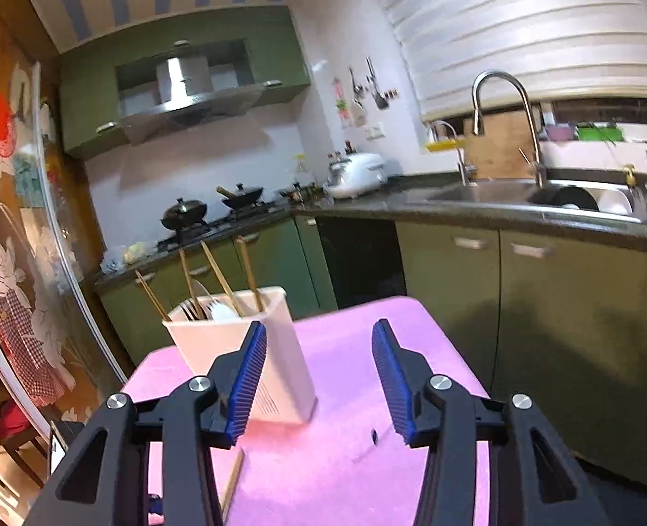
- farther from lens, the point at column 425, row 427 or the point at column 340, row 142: The point at column 340, row 142
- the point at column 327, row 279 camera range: 1.6 meters
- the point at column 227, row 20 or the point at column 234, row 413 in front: The point at column 234, row 413
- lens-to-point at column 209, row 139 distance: 1.9 meters
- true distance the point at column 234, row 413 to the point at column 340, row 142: 2.0 meters
